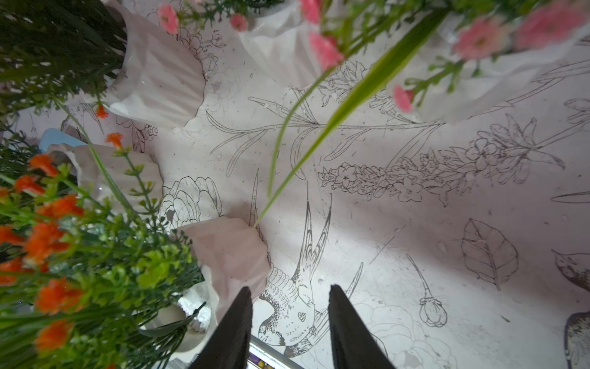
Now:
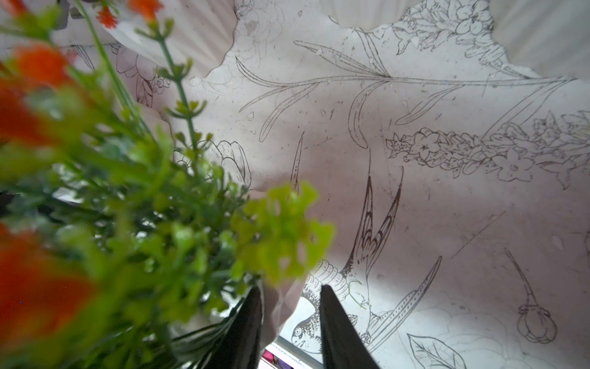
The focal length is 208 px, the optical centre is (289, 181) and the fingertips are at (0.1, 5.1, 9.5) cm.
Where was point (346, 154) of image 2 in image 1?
[290, 185]
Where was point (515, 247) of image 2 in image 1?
[414, 253]
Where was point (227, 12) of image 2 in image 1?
[196, 79]
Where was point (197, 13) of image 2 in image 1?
[169, 88]
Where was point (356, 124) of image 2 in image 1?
[296, 161]
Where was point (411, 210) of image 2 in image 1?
[339, 227]
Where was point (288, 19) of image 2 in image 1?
[243, 80]
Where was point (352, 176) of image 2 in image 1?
[295, 202]
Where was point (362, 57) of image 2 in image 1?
[297, 109]
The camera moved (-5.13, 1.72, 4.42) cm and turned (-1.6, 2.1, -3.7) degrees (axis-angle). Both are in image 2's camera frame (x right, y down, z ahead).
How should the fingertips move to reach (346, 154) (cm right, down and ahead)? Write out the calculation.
Same point in image 1: (290, 185)
Lens distortion: small
Without the rotation = (290, 185) rotated by (1.6, -2.1, 3.7) degrees = (282, 179)
Shift in x = 282 - 346 = -64 px
Pixels from centre = 282 - 289 = -7 px
Depth = (focal length · move right - pixels from centre · move ahead) / shift = (208 · (-5.13) - (-7) · 4.42) / (-64) = (-1067.04 - (-30.94)) / (-64) = -1036.1 / (-64) = 16.2 cm
Right of the camera ≈ 4.4 cm
Down from the camera ≈ -1.9 cm
From the fingertips = (right, down, depth) - fingertips = (4.4, -1.9, 16.2) - (0.1, 5.1, 9.5) = (4.3, -7.0, 6.7) cm
Between the fingers? no
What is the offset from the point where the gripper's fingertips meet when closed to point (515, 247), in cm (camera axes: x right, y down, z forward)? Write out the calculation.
Same point in image 1: (414, 253)
Lens distortion: small
Without the rotation = (414, 253) rotated by (1.6, -2.1, 3.7) degrees = (398, 253)
Shift in x = 398 - 515 = -117 px
Pixels from centre = 398 - 289 = 109 px
Depth = (focal length · move right - pixels from centre · move ahead) / shift = (208 · (-5.13) - 109 · 4.42) / (-117) = (-1067.04 - 481.78) / (-117) = -1548.82 / (-117) = 13.2 cm
Right of the camera ≈ 14.4 cm
Down from the camera ≈ 4.0 cm
From the fingertips = (right, down, depth) - fingertips = (14.4, 4.0, 13.2) - (0.1, 5.1, 9.5) = (14.3, -1.1, 3.7) cm
Between the fingers? no
